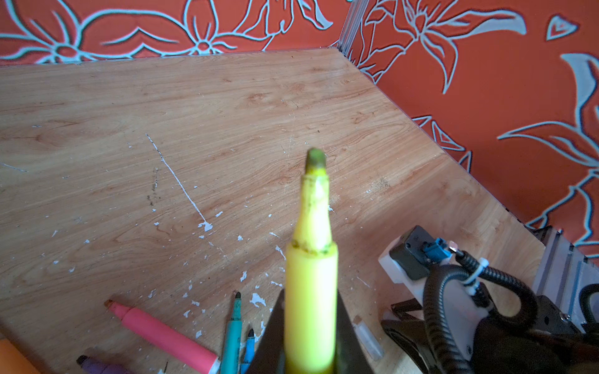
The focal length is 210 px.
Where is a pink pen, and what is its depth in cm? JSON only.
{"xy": [140, 322], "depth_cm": 19.9}
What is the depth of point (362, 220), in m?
0.343
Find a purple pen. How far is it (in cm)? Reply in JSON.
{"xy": [90, 362], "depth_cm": 17.8}
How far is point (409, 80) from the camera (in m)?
0.614
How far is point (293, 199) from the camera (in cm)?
33.0
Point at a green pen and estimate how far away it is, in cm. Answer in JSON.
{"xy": [231, 361], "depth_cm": 20.0}
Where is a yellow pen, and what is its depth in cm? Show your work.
Location: (313, 255)
Endpoints: (286, 260), (337, 262)
Size in the image = √((337 − 286)² + (262 − 260)²) = 51 px
True size ≈ 1.4 cm
Depth = focal length × true size ÷ size in the image = 210 × 1.4 ÷ 51 = 5.8 cm
